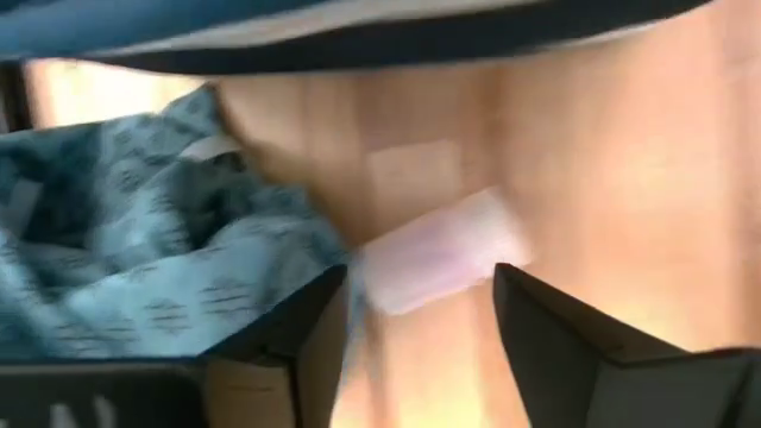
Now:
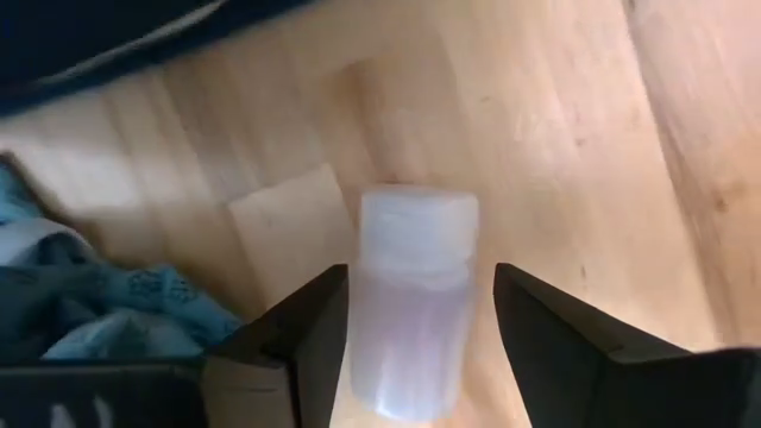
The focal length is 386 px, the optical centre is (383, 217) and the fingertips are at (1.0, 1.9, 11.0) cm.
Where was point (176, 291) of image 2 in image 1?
[301, 209]
